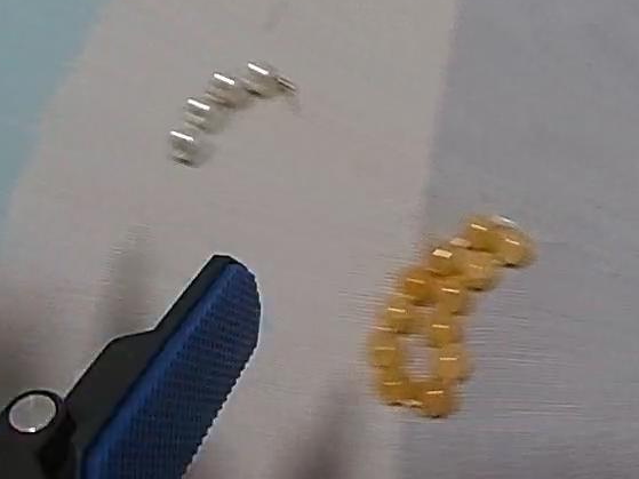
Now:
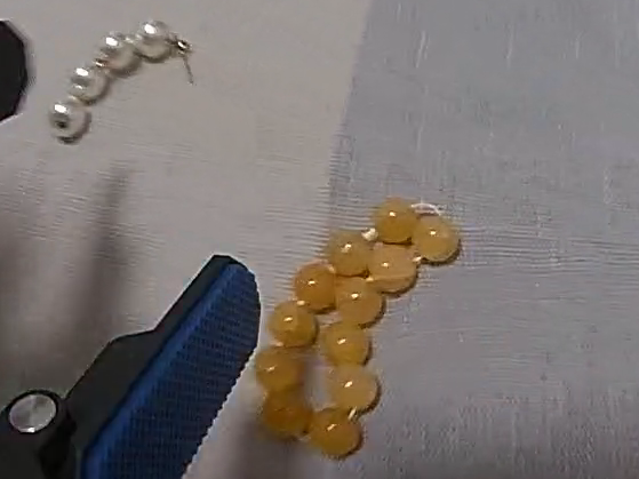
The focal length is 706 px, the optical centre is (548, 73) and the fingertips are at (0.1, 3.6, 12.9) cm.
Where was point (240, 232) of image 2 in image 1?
[348, 245]
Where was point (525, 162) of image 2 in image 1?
[583, 187]
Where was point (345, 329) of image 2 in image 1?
[442, 317]
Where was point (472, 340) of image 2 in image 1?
[541, 327]
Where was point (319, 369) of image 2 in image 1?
[421, 349]
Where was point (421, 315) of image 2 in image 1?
[501, 309]
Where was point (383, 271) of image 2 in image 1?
[471, 271]
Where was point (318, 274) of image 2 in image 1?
[420, 274]
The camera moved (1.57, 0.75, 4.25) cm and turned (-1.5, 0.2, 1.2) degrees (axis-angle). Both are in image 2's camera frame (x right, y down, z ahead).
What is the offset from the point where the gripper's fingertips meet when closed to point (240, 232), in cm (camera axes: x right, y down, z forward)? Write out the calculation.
Match in image 1: (348, 245)
Lens distortion: too large to triangulate
Estimated depth ≈ 15.2 cm
Right of the camera ≈ -7.2 cm
Down from the camera ≈ 3.7 cm
Offset = (right, down, depth) − fingertips = (-7.2, 3.7, 15.2) − (0.1, 3.6, 12.9) = (-7.3, 0.1, 2.3) cm
Between the fingers? no
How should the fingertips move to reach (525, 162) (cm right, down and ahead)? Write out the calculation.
Match in image 1: (583, 187)
Lens distortion: small
Corrected for the turn = (583, 187) rotated by (1.5, -0.2, -1.2) degrees = (583, 167)
Shift in x = 583 − 525 = 58 px
Pixels from centre = 583 − 548 = 35 px
Depth = (focal length × move right − pixels from centre × move ahead) ÷ shift = (706 × 1.57 − 35 × 4.25) ÷ 58 = (1108.42 − 148.75) ÷ 58 = 959.67 ÷ 58 = 16.5 cm
Right of the camera = (x − centre x) × depth ÷ focal length = (525 − 548) × 16.5 ÷ 706 = -0.5 cm
Down from the camera = (y − centre y) × depth ÷ focal length = (162 − 73) × 16.5 ÷ 706 = 2.1 cm
Offset = (right, down, depth) − fingertips = (-0.5, 2.1, 16.5) − (0.1, 3.6, 12.9) = (-0.6, -1.5, 3.6) cm
Between the fingers? no
